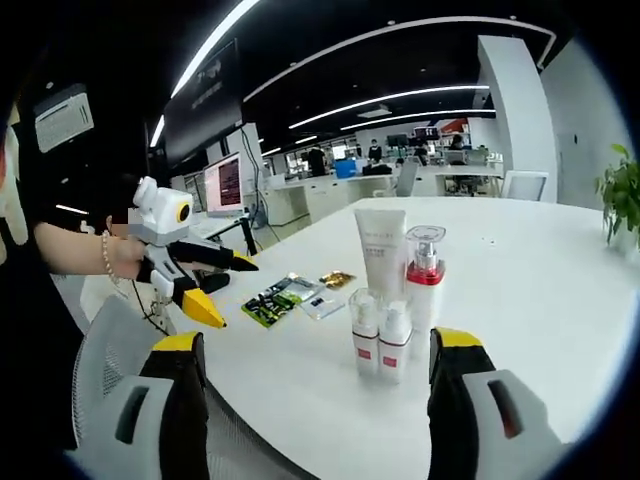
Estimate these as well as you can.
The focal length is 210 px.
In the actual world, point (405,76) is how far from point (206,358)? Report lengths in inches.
About 191.6 in.
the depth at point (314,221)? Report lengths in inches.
About 131.3 in.
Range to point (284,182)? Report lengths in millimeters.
About 3962 mm.
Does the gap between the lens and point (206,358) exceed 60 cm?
No.
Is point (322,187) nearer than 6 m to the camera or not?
Yes.
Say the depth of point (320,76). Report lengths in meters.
About 3.026 m.
